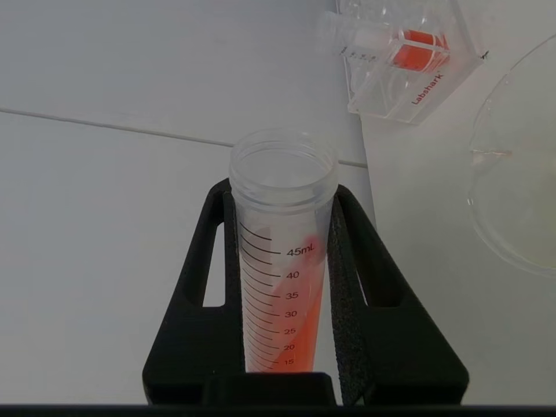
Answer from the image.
Operator: How far is the spot at pixel x=205, y=86 from me, looking through this camera in mm?
Robot: 425 mm.
Operator: Along the viewing direction, how far away is the spot at pixel x=139, y=311 in mm?
Robot: 309 mm.
Operator: Where along the depth axis is the spot at pixel x=244, y=255, counting from the camera in mm?
Robot: 124 mm.
Operator: At what distance from the camera does the spot at pixel x=465, y=240 appear in mm?
Robot: 321 mm.
